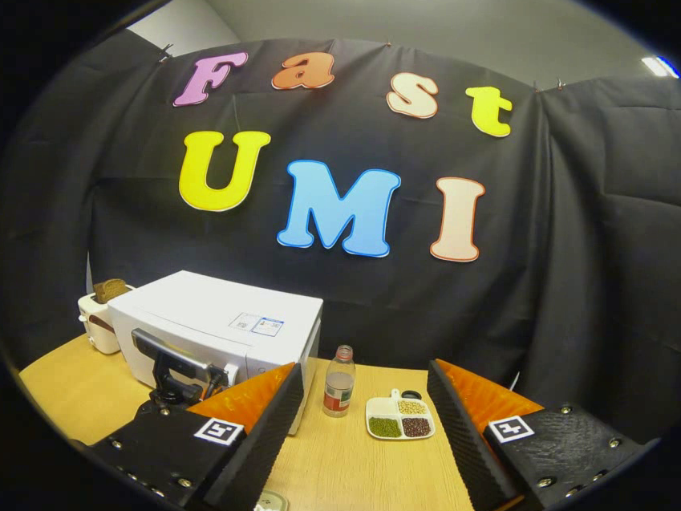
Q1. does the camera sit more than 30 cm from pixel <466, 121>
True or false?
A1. True.

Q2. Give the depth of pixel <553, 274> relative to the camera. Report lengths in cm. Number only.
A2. 58.6

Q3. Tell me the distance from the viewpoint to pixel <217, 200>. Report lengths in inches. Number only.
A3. 29.7

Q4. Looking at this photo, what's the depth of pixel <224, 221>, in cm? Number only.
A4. 76.3

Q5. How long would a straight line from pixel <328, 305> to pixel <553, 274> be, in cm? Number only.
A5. 71.7

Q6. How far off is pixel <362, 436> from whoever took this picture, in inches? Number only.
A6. 16.0

